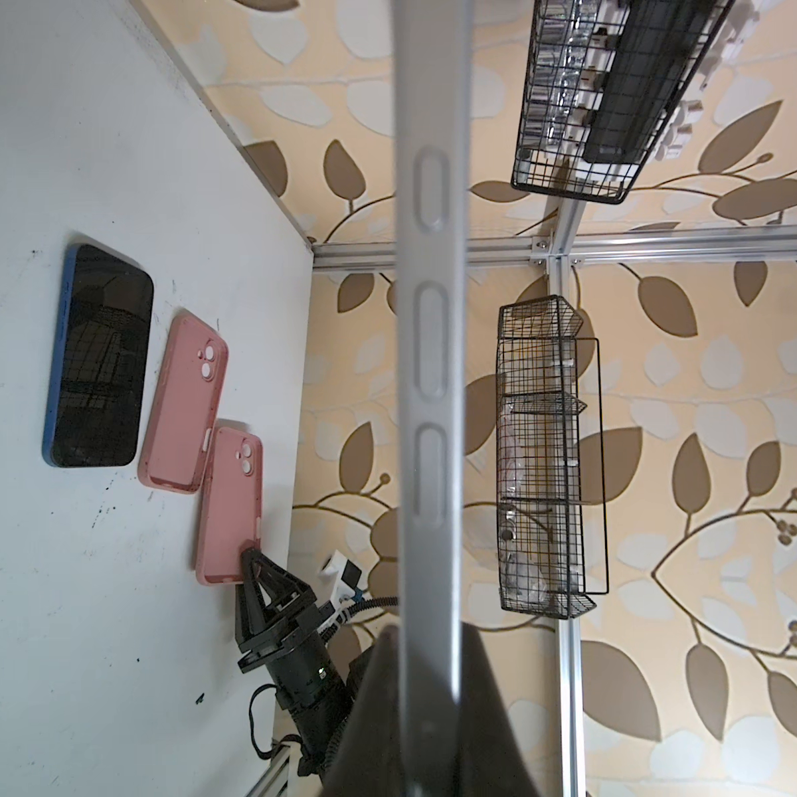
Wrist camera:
> teleop here, will the phone near x=106, y=289 fit between the pads at 4 cm open? Reply YES or NO.
NO
> Quick one: depth of the phone near x=106, y=289?
About 32.7 cm.
> Length of the phone near x=106, y=289?
It comes to about 14.7 cm.
> What's the range from the camera to the pink case near x=190, y=380?
Close to 42.6 cm.
